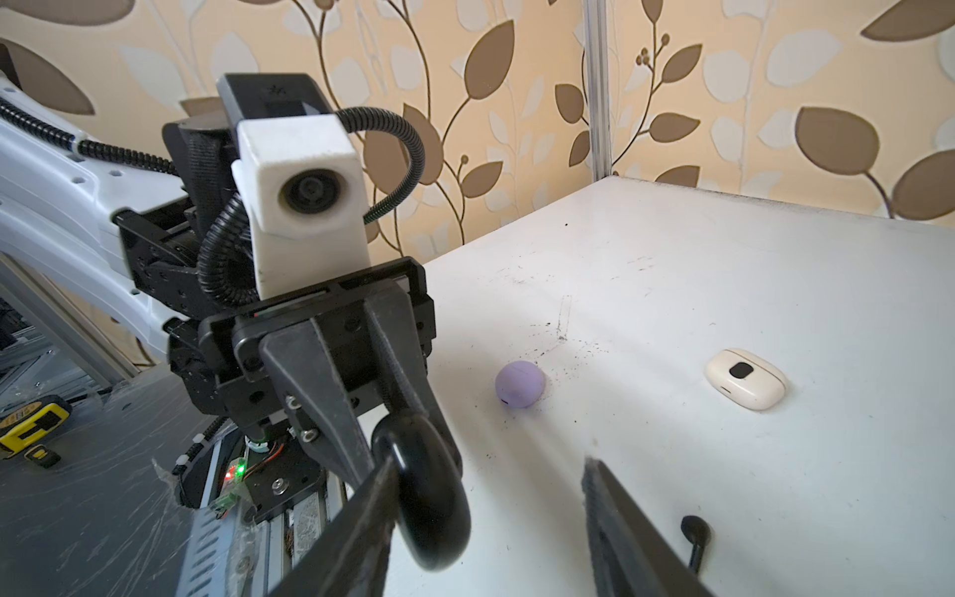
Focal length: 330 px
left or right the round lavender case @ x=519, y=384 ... right
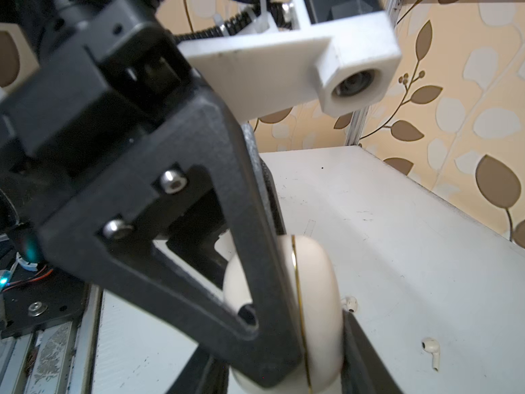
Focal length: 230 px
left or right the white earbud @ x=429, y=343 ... right
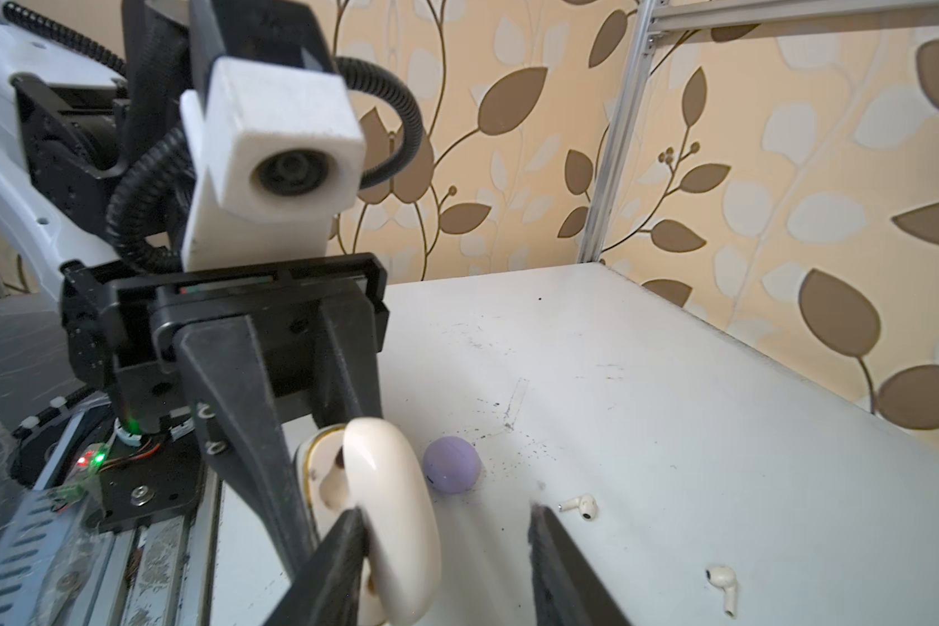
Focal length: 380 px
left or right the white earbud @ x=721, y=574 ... right
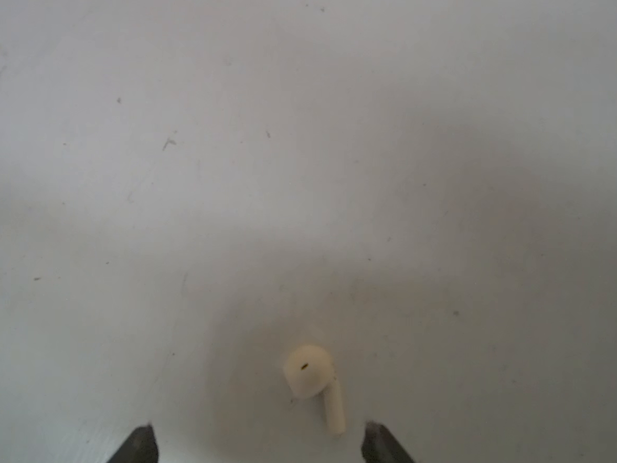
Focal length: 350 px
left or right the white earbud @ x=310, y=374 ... right
